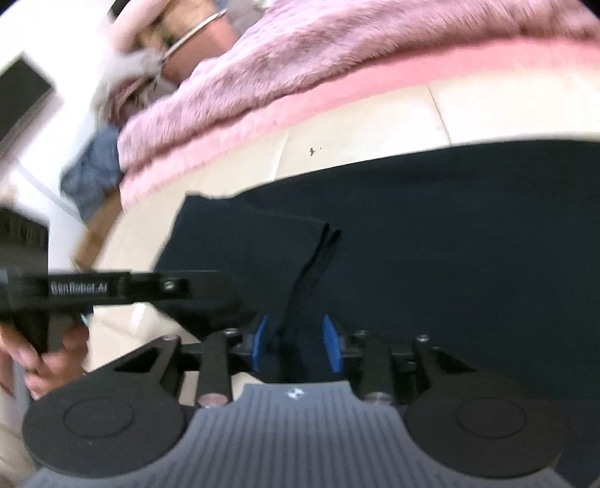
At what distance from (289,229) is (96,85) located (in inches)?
80.52

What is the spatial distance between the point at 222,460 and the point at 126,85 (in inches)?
70.44

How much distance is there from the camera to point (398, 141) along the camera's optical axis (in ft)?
0.755

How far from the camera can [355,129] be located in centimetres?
27.3

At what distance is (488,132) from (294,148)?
21.8 cm

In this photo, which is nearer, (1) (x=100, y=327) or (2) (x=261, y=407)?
(2) (x=261, y=407)

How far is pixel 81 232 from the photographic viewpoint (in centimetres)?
113.3

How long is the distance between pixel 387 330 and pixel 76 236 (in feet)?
5.223

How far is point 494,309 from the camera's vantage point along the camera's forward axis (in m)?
0.113

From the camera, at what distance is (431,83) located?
0.252 meters

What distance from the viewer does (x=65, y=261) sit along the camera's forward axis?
105.7 cm

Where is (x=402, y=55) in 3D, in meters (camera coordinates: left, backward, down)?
(-0.133, -0.291, -0.264)

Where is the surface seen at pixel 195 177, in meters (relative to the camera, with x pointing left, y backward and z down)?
(0.192, -0.454, -0.130)

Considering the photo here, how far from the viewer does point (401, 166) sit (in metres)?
0.203

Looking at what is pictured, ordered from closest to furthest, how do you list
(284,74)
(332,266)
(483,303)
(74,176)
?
(483,303)
(332,266)
(284,74)
(74,176)

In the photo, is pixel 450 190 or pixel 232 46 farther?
pixel 232 46

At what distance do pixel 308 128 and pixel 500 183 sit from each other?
0.808ft

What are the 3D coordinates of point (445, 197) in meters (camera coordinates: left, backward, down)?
(-0.096, -0.170, -0.036)

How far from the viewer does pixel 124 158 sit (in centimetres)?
60.5

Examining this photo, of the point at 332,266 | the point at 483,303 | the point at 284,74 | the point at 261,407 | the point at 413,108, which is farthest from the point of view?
the point at 284,74

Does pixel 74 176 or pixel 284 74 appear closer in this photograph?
pixel 284 74

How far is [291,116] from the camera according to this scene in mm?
372

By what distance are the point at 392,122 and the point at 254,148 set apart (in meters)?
0.212
